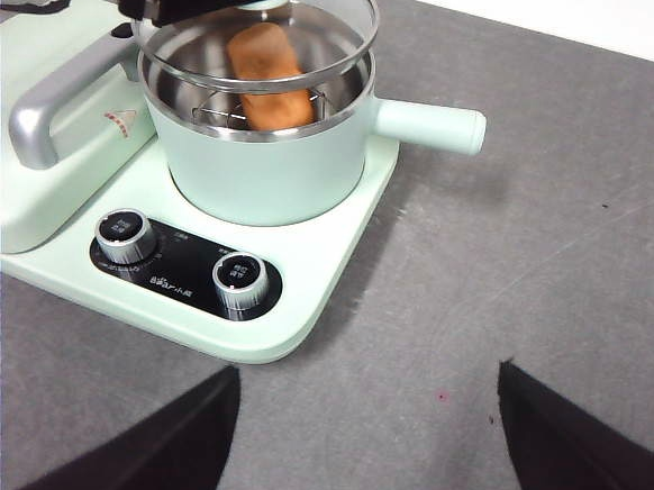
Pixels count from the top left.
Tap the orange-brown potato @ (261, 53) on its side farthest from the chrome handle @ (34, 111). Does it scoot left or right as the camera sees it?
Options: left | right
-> left
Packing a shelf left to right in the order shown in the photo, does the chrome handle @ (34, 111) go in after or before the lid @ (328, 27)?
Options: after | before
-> before
